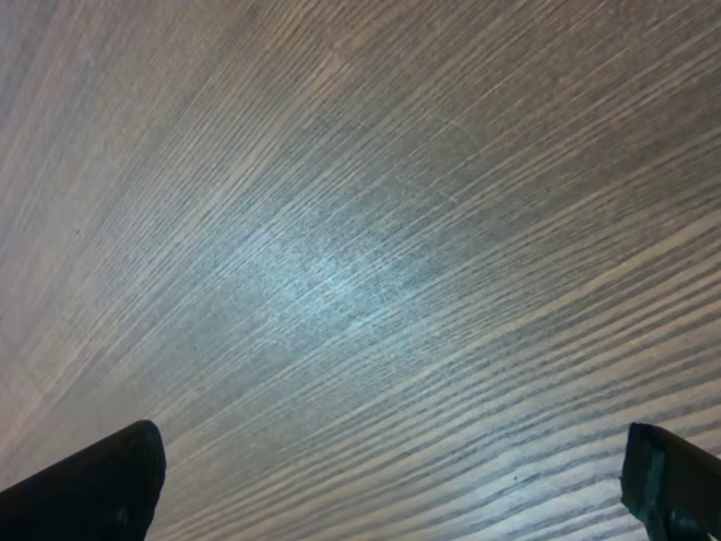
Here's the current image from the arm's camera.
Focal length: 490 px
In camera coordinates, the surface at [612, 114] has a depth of 0.152 m.
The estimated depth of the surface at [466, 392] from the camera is 0.204 m.
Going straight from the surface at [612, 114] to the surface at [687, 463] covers 0.117 m.
